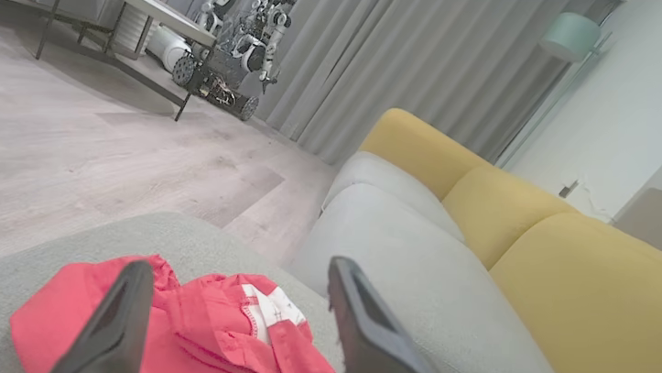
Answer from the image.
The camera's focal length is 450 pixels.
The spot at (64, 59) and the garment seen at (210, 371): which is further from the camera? the spot at (64, 59)
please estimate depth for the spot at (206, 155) about 2.092 meters
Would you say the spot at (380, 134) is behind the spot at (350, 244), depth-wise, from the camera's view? yes
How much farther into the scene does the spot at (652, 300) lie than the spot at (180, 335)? about 0.758 meters
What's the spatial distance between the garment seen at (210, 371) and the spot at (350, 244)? about 0.688 meters
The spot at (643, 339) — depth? about 0.948 meters
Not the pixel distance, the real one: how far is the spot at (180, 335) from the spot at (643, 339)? about 0.997 meters
